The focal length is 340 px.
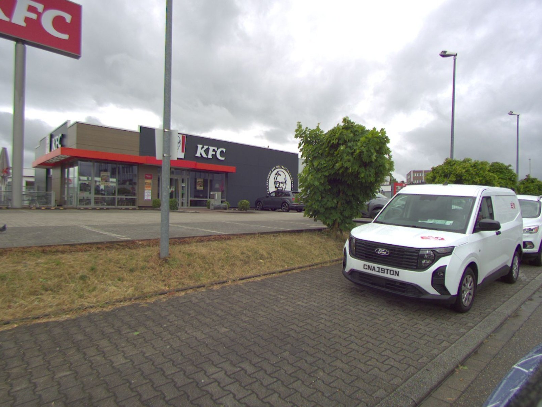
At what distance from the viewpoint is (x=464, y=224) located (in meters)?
5.08

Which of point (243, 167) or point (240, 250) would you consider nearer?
point (240, 250)

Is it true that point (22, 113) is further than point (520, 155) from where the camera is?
No

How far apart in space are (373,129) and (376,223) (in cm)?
329

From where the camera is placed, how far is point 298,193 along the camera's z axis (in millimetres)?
9037

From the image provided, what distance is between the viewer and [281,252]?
24.2 ft

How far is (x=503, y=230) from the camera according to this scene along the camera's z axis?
18.7ft

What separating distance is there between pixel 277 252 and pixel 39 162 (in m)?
23.7

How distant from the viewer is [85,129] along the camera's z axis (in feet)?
68.2

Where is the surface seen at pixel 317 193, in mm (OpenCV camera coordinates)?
(1128, -226, 8291)

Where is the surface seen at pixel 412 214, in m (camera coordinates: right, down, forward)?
(2.82, 0.21, 6.88)

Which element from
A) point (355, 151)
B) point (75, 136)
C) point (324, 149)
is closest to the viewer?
point (355, 151)

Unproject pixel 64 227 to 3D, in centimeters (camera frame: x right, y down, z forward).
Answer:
(-527, 60, 833)

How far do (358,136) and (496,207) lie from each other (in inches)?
131

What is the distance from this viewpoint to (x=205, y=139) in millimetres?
27118

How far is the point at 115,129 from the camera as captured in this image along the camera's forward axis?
868 inches

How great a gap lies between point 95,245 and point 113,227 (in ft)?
12.0

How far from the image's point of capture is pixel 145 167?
77.2 ft

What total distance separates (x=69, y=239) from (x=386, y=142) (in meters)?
7.14

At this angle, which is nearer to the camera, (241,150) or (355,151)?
(355,151)

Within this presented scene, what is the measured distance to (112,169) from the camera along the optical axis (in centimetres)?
2593

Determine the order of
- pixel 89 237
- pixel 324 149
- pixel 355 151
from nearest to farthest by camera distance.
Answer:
pixel 89 237 → pixel 355 151 → pixel 324 149

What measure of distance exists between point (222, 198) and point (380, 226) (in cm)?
2393
